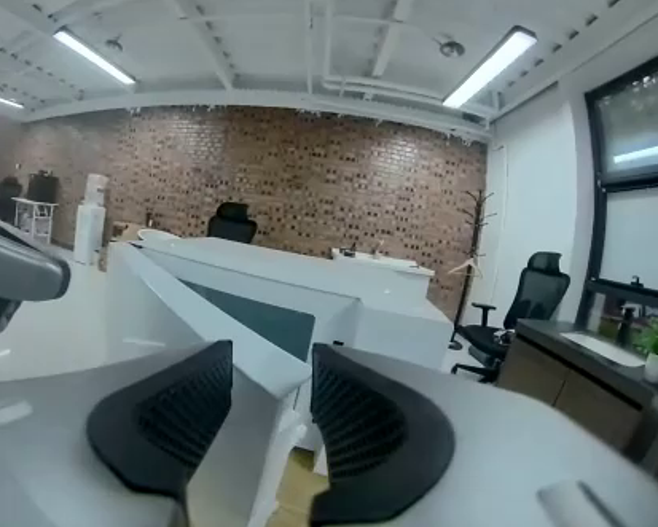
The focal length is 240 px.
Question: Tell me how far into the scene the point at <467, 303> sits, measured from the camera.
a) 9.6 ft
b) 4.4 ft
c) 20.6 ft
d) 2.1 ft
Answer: a) 9.6 ft

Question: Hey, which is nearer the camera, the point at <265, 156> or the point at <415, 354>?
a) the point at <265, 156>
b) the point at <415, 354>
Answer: b) the point at <415, 354>

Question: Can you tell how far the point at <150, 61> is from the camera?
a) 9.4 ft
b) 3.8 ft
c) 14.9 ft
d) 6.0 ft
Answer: d) 6.0 ft

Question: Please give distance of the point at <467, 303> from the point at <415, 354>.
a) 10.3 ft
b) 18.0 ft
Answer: a) 10.3 ft

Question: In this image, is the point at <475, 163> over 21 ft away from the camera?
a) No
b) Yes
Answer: a) No

